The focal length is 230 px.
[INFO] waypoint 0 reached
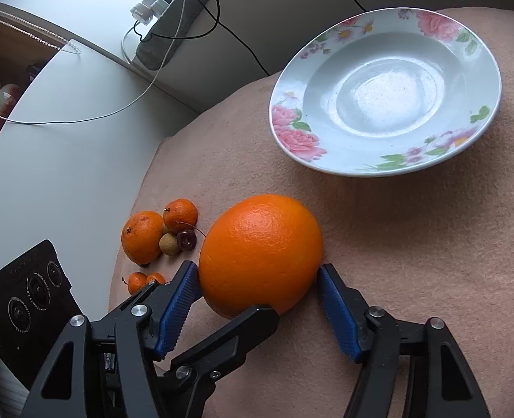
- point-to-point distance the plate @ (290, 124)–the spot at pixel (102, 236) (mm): 422
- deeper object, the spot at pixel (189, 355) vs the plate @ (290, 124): plate @ (290, 124)
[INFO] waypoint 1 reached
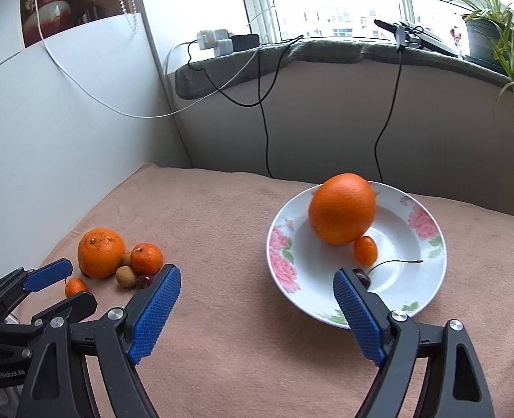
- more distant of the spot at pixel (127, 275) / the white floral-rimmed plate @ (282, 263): spot at pixel (127, 275)
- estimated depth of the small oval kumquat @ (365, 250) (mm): 189
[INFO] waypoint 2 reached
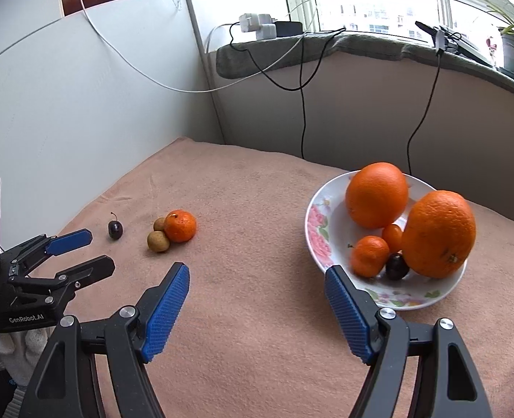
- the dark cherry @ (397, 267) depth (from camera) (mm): 166
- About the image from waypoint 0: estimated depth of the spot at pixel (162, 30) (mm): 320
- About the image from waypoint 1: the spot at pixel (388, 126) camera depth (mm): 327
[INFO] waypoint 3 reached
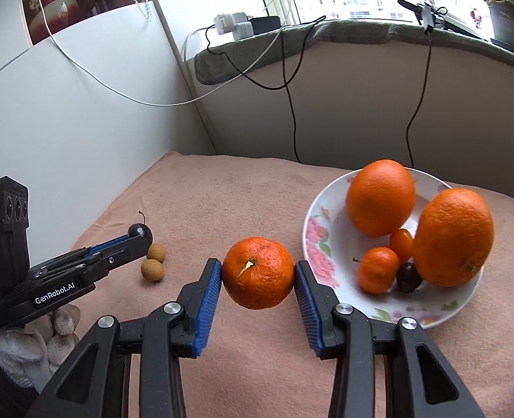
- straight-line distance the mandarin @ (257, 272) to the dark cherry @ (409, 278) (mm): 128
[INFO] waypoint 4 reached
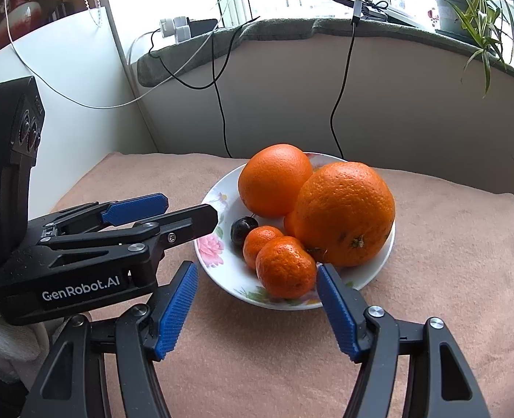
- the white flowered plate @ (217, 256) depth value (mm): 181
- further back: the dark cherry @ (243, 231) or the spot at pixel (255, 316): dark cherry @ (243, 231)
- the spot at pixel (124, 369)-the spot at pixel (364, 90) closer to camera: spot at pixel (124, 369)
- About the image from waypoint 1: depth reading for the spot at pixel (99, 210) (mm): 380
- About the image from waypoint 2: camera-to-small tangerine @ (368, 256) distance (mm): 169
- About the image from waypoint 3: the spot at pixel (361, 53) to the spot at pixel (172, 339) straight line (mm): 407
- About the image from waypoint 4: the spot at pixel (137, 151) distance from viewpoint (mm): 547
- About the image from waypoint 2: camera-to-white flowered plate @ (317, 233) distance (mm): 210
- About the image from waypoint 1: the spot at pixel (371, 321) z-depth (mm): 68
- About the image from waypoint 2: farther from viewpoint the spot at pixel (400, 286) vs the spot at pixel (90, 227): spot at pixel (90, 227)
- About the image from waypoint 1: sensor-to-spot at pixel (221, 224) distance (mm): 291
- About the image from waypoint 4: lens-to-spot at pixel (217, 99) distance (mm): 410
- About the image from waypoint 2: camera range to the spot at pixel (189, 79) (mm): 479
